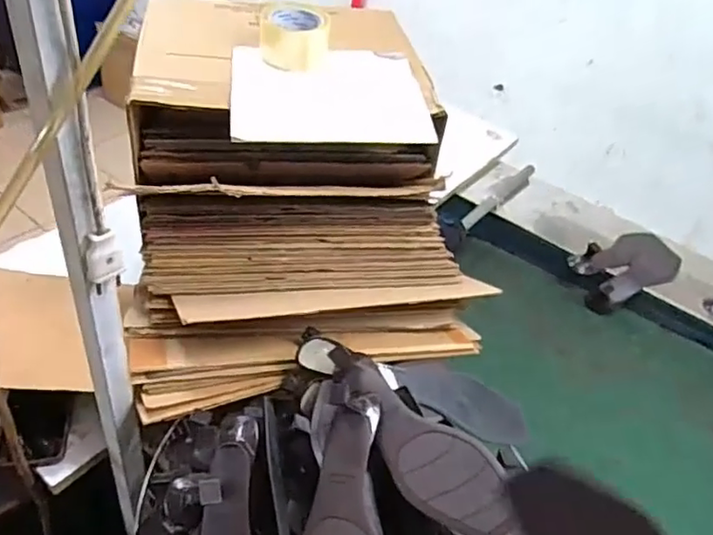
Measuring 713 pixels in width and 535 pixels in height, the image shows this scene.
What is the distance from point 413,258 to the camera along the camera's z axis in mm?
855

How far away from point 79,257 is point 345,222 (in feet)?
1.429

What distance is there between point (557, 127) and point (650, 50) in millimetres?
341

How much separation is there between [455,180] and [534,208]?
16.7cm

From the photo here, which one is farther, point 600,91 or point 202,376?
point 600,91

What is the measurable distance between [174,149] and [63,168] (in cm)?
41.4

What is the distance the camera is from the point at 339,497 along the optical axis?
0.543 metres

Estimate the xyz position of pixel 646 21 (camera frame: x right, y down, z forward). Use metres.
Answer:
(0.848, -0.726, 1.801)

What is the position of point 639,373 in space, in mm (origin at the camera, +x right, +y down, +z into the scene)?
(482, 181, 1064)

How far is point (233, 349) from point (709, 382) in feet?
2.580

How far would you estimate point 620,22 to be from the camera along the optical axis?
6.039 feet

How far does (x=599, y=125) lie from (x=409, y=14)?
77.8cm

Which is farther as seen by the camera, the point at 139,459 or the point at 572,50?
the point at 572,50

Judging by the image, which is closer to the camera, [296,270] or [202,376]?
[202,376]

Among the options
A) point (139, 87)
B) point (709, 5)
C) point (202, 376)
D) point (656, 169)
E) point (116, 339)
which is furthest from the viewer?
point (656, 169)

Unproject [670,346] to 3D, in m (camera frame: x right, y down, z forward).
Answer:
(0.528, 0.134, 1.052)

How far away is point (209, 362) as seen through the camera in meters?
0.671

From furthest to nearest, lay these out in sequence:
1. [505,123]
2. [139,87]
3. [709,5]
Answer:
[505,123]
[709,5]
[139,87]

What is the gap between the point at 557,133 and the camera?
6.660 ft

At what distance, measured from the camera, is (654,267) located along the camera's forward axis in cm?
112.4

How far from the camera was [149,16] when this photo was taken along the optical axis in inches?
36.54

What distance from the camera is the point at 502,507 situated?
0.509 metres

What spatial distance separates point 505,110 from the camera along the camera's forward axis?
2.100 meters
